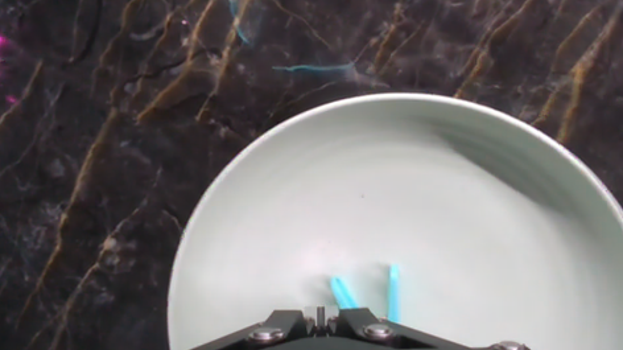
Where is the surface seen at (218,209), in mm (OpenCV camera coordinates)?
(-39, 14, 250)

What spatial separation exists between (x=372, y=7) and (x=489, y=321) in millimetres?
147

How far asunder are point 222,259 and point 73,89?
0.343 feet

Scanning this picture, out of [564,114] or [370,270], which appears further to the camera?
[370,270]

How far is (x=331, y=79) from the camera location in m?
0.260

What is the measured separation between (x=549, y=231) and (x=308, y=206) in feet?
0.340

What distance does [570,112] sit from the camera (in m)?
0.249

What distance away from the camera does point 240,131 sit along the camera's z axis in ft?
0.885

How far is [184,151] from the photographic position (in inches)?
10.83

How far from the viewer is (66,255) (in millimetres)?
292

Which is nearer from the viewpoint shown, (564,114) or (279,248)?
(564,114)

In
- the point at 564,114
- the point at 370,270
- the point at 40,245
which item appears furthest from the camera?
the point at 40,245

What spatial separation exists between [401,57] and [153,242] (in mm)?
143

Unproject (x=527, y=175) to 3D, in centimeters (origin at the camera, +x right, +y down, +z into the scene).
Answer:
(8.9, 0.0, 24.4)

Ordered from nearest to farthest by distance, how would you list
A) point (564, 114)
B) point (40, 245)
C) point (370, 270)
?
point (564, 114) < point (370, 270) < point (40, 245)

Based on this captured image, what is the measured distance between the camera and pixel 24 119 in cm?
28.3

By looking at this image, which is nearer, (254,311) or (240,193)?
(240,193)

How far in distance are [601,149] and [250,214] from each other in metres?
0.153

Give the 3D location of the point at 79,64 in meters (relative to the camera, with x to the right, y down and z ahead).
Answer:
(-0.105, -0.051, 0.275)

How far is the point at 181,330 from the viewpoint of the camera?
26.2 cm

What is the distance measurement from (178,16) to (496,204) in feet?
0.531

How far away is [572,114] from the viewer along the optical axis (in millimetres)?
249

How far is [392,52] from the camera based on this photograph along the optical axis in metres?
0.255
